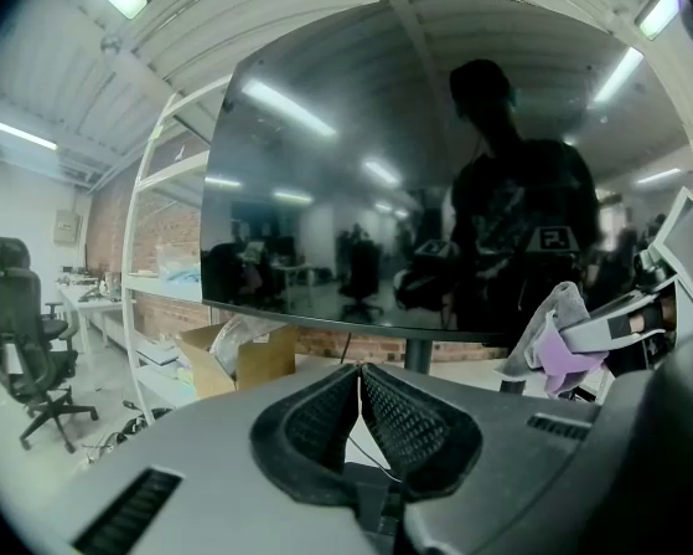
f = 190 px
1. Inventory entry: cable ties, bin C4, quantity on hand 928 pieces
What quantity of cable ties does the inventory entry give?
928 pieces
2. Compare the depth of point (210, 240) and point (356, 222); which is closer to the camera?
point (356, 222)
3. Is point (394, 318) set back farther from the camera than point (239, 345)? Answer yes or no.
no
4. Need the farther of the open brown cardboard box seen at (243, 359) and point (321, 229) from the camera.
the open brown cardboard box seen at (243, 359)
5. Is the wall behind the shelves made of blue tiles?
No, it's reddish-brown brick.
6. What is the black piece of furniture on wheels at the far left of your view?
An office chair
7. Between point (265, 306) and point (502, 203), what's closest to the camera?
point (502, 203)
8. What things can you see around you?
A monitor, shelves, cardboard box, cloth, office chair and desk
